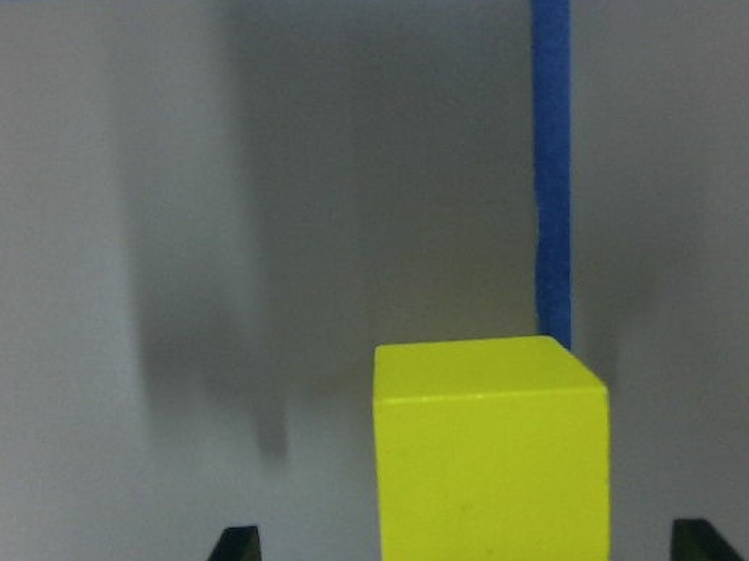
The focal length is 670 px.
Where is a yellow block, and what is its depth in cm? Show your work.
Pixel: (494, 483)
Opposite edges: (376, 485), (609, 472)
Size in the image = √((609 − 376)² + (485 − 472)²) = 233 px
Real size ≈ 5.0 cm
Distance = focal length × real size / size in the image = 670 × 5.0 / 233 = 14.4 cm
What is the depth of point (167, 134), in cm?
17.6
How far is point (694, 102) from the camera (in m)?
0.18
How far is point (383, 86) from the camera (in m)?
0.18
